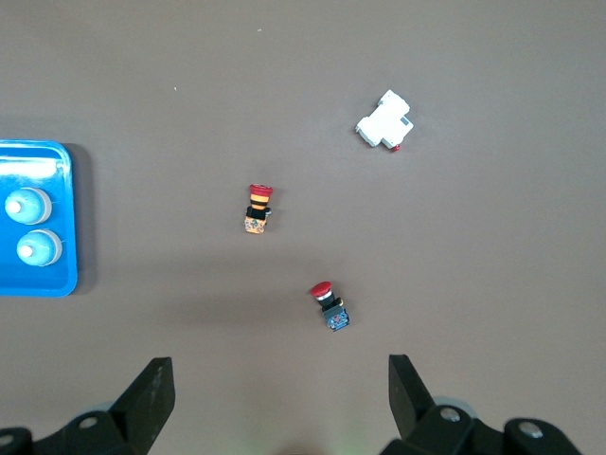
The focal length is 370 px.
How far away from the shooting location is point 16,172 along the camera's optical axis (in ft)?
2.066

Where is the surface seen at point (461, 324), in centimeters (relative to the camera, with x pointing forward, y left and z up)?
(63.2, -27.1, -16.6)

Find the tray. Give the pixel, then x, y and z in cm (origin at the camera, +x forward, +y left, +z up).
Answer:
[38, 282], at (64.4, 47.4, -9.4)

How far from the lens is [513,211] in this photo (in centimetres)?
60.5

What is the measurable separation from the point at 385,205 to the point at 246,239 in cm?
24.2

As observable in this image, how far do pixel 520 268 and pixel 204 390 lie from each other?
23.41 inches

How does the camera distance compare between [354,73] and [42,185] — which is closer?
[354,73]

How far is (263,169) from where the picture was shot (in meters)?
0.614

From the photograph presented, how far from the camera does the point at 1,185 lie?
63.3 cm

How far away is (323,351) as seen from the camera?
64.8 centimetres

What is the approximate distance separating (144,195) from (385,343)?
49.1 cm

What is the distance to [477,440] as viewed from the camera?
3.89 inches

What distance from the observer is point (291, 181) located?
2.016 ft

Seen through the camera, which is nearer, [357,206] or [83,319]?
[357,206]

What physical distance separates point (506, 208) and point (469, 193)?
0.218 feet

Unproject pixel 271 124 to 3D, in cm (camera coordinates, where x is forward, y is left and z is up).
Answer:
(60.5, 5.6, 17.2)

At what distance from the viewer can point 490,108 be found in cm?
58.7

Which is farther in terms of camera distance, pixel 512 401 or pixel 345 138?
pixel 512 401
